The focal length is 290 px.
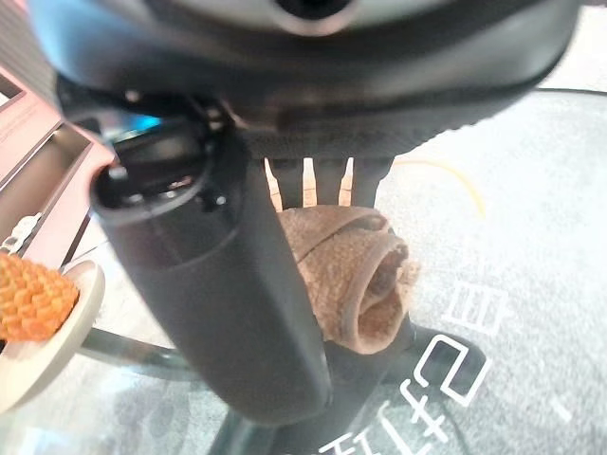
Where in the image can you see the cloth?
[350, 284]

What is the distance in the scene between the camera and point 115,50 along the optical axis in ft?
0.131

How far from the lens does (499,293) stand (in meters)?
0.487

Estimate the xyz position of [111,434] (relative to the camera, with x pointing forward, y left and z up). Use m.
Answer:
(0.636, 0.436, -0.455)

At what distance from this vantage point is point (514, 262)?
0.502 m

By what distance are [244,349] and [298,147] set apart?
49mm

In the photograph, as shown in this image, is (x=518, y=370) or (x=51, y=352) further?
(x=518, y=370)

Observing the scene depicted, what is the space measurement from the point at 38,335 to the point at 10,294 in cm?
5.0

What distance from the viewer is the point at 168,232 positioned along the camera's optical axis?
50 mm

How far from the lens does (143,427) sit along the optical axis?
611mm

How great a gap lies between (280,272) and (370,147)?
0.036 metres

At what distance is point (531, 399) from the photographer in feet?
1.273

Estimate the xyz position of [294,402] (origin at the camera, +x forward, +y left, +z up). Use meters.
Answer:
(0.080, 0.002, -0.047)

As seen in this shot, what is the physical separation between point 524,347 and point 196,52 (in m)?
0.557

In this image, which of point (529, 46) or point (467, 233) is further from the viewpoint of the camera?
point (467, 233)

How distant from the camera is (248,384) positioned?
2.90 inches

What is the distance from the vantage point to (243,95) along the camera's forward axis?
4.7 centimetres
